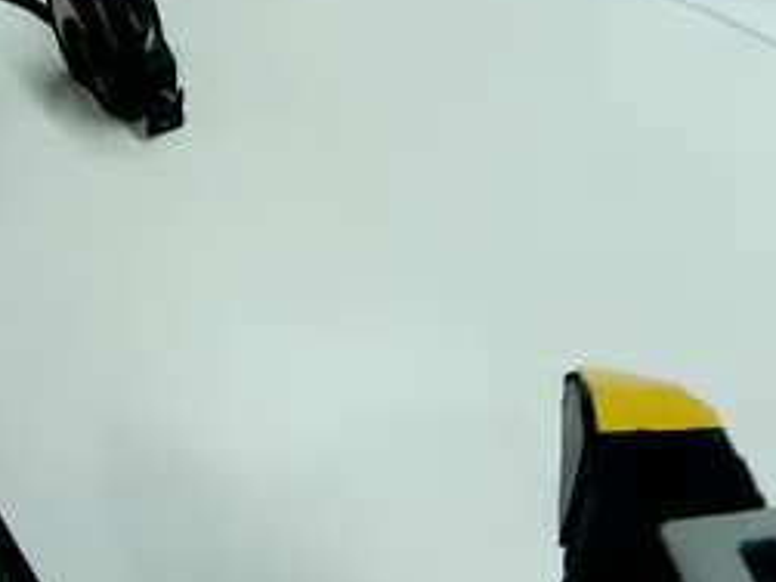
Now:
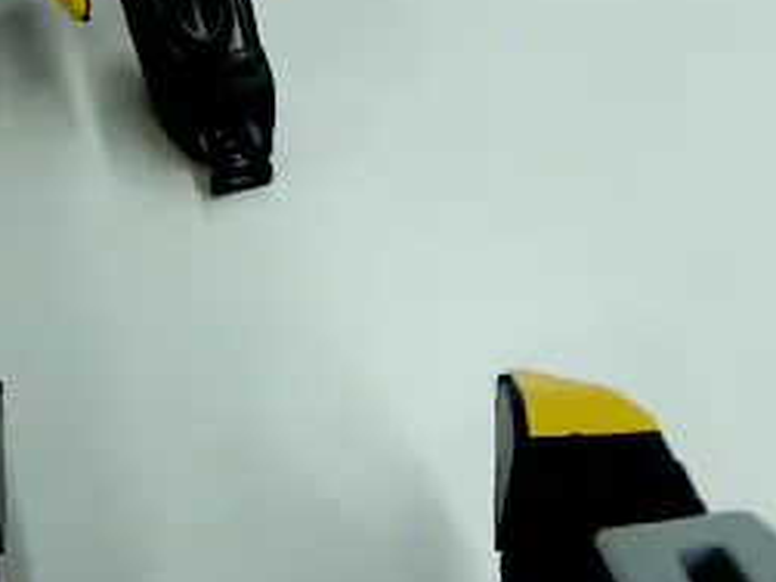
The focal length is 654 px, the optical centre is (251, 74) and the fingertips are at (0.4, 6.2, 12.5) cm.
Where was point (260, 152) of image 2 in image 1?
[174, 105]
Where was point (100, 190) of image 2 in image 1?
[63, 150]
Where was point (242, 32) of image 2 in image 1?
[154, 29]
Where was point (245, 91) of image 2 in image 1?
[156, 67]
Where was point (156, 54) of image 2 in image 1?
[97, 48]
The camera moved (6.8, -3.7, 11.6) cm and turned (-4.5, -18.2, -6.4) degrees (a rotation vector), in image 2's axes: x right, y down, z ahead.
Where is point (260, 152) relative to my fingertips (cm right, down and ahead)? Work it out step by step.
Match in image 1: (174, 105)
Lens distortion: small
Corrected for the turn = (174, 105) rotated by (4.5, 18.2, 6.4) degrees = (383, 56)
Parallax in x = 383 - 260 = 123 px
Pixels from centre = 383 - 251 = 132 px
Depth = (focal length * move right - pixels from centre * move ahead) / parallax = (654 * 6.8 - 132 * 11.6) / 123 = (4447.2 - 1531.2) / 123 = 2916 / 123 = 23.7 cm
Right of the camera = (x - centre x) * depth / focal length = (260 - 251) * 23.7 / 654 = 0.3 cm
Down from the camera = (y - centre y) * depth / focal length = (152 - 74) * 23.7 / 654 = 2.8 cm
From the fingertips = (right, down, depth) - fingertips = (0.3, 2.8, 23.7) - (0.4, 6.2, 12.5) = (-0.1, -3.4, 11.2) cm
If I closed now, would that point be between the fingertips? no
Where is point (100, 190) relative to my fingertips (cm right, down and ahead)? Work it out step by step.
Match in image 1: (63, 150)
Lens distortion: small
Corrected for the turn = (63, 150) rotated by (4.5, 18.2, 6.4) degrees = (272, 87)
Parallax in x = 272 - 100 = 172 px
Pixels from centre = 272 - 251 = 21 px
Depth = (focal length * move right - pixels from centre * move ahead) / parallax = (654 * 6.8 - 21 * 11.6) / 172 = (4447.2 - 243.6) / 172 = 4203.6 / 172 = 24.4 cm
Right of the camera ≈ -5.8 cm
Down from the camera ≈ 4.5 cm
From the fingertips = (right, down, depth) - fingertips = (-5.8, 4.5, 24.4) - (0.4, 6.2, 12.5) = (-6.2, -1.7, 11.9) cm
If I closed now, would that point be between the fingertips? no
